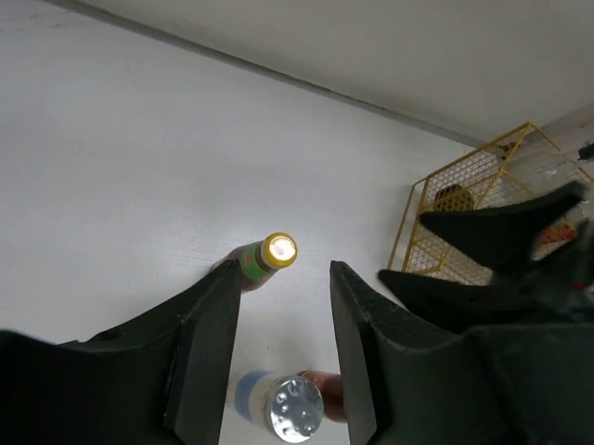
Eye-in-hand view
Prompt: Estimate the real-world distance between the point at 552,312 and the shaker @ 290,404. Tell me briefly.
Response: Roughly 0.241 m in a straight line.

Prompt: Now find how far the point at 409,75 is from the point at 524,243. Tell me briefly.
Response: Looks like 0.480 m.

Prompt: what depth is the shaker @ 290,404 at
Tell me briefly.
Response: The camera is 0.340 m from the shaker @ 290,404.

